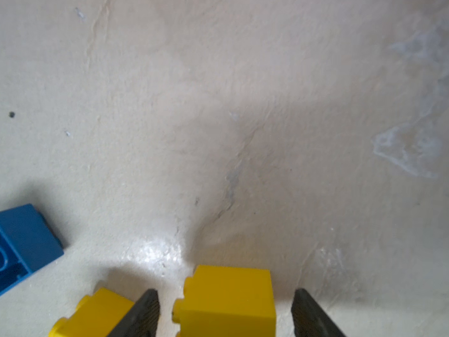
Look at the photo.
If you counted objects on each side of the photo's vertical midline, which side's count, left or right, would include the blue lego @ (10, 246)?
Left
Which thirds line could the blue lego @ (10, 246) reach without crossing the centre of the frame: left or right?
Left
